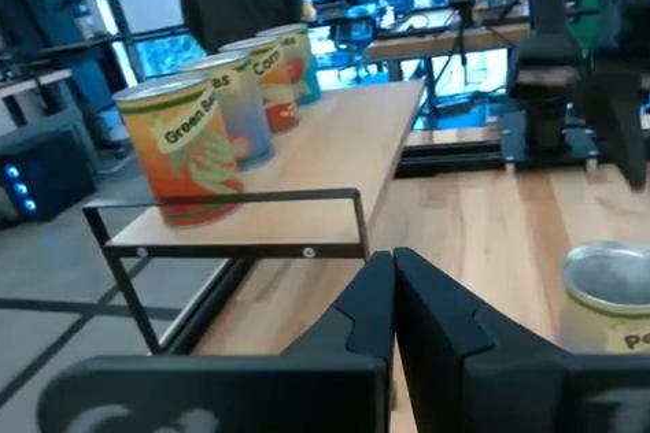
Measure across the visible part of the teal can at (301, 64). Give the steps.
Actual size ≈ 10.3 cm
Edges: (280, 26), (320, 97)
Apparent size = sqrt((320 - 280)^2 + (97 - 26)^2) = 81 px
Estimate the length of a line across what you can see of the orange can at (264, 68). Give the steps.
Actual size ≈ 10.3 cm
Edges: (247, 40), (298, 122)
Apparent size = sqrt((298 - 247)^2 + (122 - 40)^2) = 97 px
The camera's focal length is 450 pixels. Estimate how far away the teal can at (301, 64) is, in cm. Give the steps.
Distance from the camera = focal length * actual size / apparent size = 450 * 10.3 / 81 = 57.2 cm
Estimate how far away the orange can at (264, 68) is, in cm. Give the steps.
Distance from the camera = focal length * actual size / apparent size = 450 * 10.3 / 97 = 47.8 cm
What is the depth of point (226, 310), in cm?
46.9
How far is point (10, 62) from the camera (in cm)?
313.7
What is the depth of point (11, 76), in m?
3.114
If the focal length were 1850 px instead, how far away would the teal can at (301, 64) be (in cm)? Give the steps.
Distance from the camera = focal length * actual size / apparent size = 1850 * 10.3 / 81 = 235.2 cm
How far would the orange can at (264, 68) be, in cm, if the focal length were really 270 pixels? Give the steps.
Distance from the camera = focal length * actual size / apparent size = 270 * 10.3 / 97 = 28.7 cm
